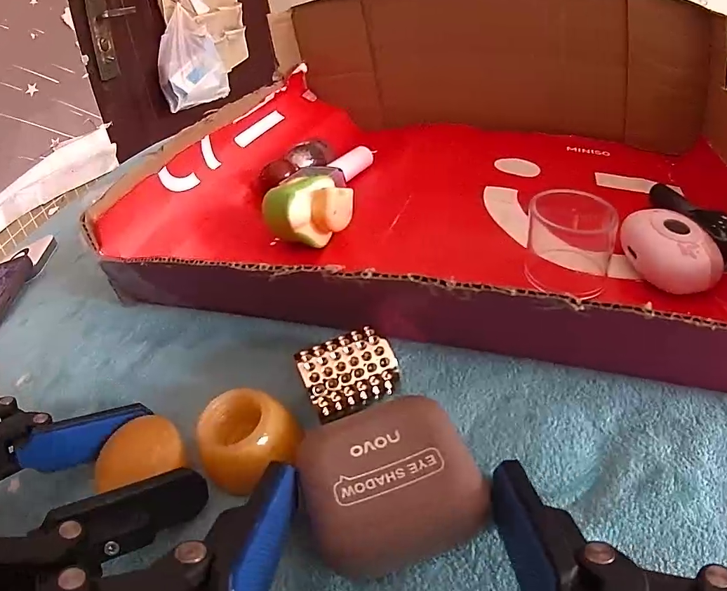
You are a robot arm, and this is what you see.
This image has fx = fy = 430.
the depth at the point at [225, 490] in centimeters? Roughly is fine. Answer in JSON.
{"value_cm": 12}

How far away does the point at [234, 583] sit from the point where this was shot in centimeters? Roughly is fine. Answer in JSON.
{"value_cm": 6}

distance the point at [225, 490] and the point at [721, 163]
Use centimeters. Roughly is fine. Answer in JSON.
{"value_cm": 35}

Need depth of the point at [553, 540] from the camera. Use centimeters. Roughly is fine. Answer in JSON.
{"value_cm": 7}

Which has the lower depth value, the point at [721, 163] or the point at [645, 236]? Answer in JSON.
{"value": "point at [645, 236]"}

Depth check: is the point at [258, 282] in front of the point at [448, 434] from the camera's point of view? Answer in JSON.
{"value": false}

